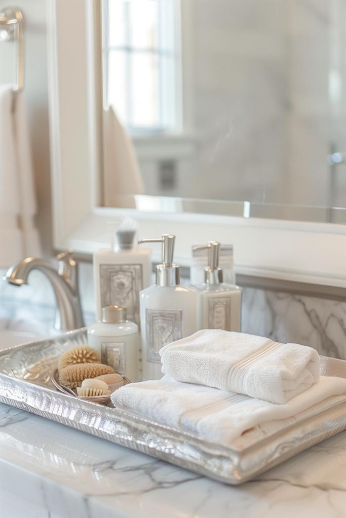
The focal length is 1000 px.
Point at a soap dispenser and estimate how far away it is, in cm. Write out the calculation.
Position in the image: (164, 309)
Edges: (156, 378), (174, 236)
Apparent size = √((174 − 156)² + (378 − 236)²) = 143 px
Physical size ≈ 17.8 cm
Depth = focal length × physical size ÷ apparent size = 1000 × 17.8 ÷ 143 = 124.5 cm
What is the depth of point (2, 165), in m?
1.614
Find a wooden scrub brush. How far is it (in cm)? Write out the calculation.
Position in the image: (81, 373)
Edges: (59, 379), (110, 367)
Apparent size = √((110 − 59)² + (379 − 367)²) = 52 px
Physical size ≈ 6.4 cm
Depth = focal length × physical size ÷ apparent size = 1000 × 6.4 ÷ 52 = 123.1 cm
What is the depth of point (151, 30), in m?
1.482
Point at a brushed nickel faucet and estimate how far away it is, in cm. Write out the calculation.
Position in the image: (59, 285)
Edges: (26, 257), (83, 325)
Apparent size = √((83 − 26)² + (325 − 257)²) = 89 px
Physical size ≈ 13.3 cm
Depth = focal length × physical size ÷ apparent size = 1000 × 13.3 ÷ 89 = 149.4 cm
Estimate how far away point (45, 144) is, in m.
1.673
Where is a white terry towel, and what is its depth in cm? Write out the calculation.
Position in the image: (242, 363)
Edges: (159, 354), (318, 374)
Apparent size = √((318 − 159)² + (374 − 354)²) = 160 px
Physical size ≈ 17.3 cm
Depth = focal length × physical size ÷ apparent size = 1000 × 17.3 ÷ 160 = 108.1 cm
